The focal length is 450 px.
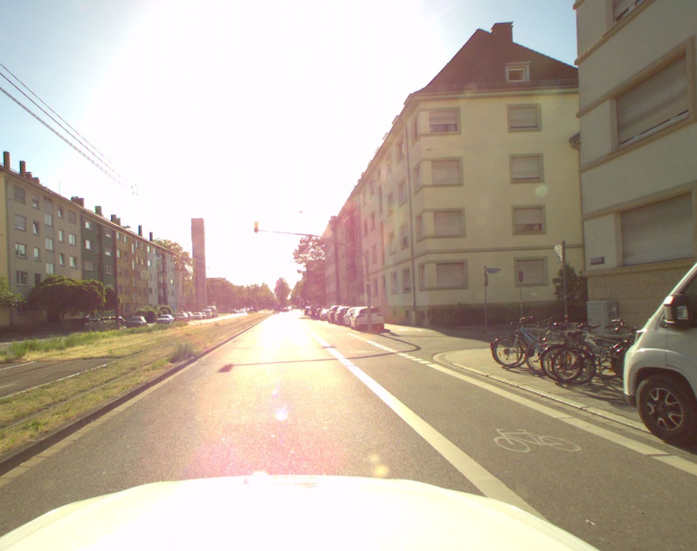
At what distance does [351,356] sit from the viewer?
540 inches

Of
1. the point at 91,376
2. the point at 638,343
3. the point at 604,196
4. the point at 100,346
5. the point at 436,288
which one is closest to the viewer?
the point at 638,343

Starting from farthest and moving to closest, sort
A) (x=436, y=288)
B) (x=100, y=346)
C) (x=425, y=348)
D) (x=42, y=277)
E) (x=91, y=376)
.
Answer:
1. (x=42, y=277)
2. (x=436, y=288)
3. (x=100, y=346)
4. (x=425, y=348)
5. (x=91, y=376)

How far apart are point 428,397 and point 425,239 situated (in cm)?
2210

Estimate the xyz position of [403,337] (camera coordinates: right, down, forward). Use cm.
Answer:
(233, 281, 2106)

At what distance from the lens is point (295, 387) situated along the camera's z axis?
27.4 feet

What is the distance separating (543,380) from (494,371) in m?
1.30

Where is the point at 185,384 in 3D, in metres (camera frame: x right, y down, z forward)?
(-3.40, 2.22, 8.83)

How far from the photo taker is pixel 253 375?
32.7 feet

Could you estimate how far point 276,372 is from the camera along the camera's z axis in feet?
34.5

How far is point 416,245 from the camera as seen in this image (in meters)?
30.9

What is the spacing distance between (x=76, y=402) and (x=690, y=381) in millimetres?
7987

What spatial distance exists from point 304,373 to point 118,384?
13.4 ft

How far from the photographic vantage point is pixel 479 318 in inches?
960

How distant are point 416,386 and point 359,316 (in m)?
19.5

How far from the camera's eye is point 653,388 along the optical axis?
5.59 m

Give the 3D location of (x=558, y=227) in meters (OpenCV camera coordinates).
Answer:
(12.25, -2.77, 29.93)

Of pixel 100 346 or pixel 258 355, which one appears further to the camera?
pixel 100 346

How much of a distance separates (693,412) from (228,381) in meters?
7.15

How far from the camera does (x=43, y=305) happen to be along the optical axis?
3856cm

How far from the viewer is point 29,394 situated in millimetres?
7631

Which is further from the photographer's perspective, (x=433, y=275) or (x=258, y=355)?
(x=433, y=275)

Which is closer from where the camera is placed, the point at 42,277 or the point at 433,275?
the point at 433,275
